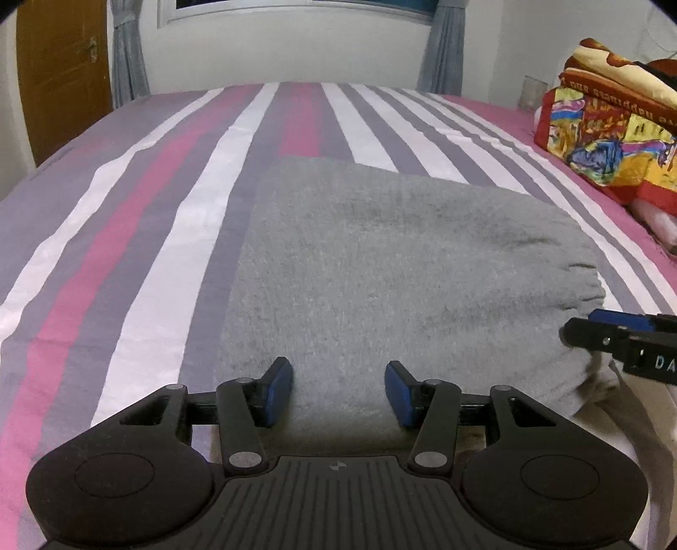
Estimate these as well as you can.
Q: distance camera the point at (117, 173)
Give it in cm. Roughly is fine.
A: 35 centimetres
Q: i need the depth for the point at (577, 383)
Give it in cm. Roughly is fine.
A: 14 centimetres
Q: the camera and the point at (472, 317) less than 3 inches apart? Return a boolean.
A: false
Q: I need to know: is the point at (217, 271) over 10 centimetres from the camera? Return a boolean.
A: true
